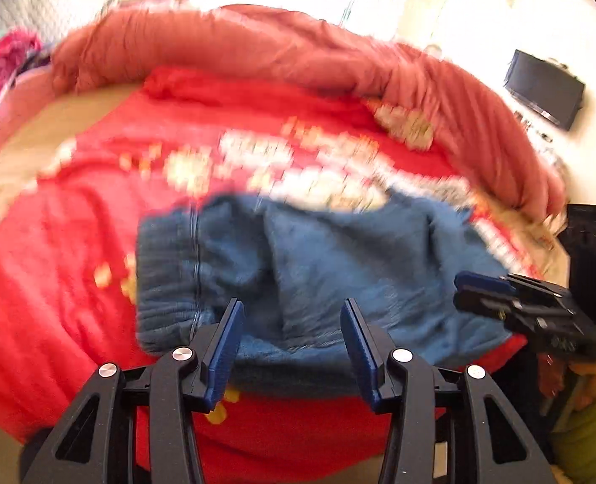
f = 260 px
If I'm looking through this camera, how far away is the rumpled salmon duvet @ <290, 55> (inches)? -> Approx. 21.1 inches.
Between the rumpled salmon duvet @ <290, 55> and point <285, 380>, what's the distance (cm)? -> Approx. 68.4 centimetres.
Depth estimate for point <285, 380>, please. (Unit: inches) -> Approx. 5.0 inches.
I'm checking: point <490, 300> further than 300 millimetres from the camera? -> No.
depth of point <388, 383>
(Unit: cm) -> Approx. 6.7 centimetres.
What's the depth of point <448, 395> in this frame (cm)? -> Approx. 6.2 centimetres.
